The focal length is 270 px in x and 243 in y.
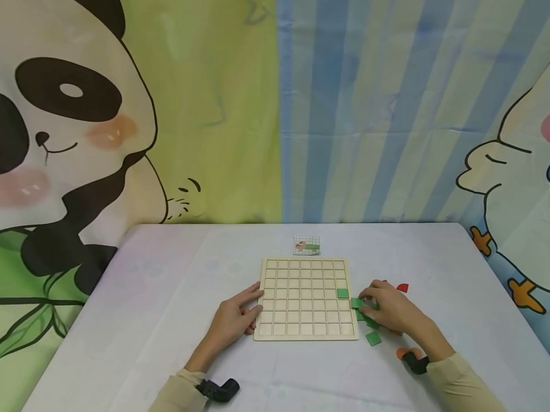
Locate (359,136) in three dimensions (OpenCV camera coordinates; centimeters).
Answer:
(19.4, -17.6, 59.4)

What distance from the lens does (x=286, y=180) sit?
2.258 feet

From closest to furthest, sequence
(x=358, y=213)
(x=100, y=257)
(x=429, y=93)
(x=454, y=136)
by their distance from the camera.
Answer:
(x=429, y=93) < (x=454, y=136) < (x=100, y=257) < (x=358, y=213)

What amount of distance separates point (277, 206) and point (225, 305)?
1.032ft

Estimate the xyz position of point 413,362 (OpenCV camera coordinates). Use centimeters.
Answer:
(25.7, 32.4, 46.8)

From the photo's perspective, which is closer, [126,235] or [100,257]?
[100,257]

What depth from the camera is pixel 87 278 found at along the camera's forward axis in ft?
2.098

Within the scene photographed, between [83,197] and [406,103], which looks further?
[83,197]

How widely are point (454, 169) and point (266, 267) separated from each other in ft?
1.886

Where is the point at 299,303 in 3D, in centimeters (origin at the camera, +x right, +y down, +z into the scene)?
(5.8, 25.0, 61.7)

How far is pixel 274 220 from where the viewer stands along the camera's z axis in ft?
2.665

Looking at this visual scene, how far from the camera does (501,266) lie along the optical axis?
66.0cm

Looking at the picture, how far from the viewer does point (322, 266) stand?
69.3cm

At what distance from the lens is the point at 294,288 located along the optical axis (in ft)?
2.118

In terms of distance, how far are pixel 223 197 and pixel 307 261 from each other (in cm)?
29.8

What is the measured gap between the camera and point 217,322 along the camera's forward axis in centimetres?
53.9

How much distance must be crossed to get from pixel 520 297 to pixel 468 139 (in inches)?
18.16

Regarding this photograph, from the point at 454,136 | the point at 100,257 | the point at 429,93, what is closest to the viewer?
the point at 429,93

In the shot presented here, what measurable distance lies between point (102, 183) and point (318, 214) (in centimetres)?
53.0

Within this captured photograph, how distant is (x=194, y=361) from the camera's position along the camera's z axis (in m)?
0.486

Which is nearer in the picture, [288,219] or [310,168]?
[310,168]

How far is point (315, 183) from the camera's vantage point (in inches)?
27.11

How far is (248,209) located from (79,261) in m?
0.390
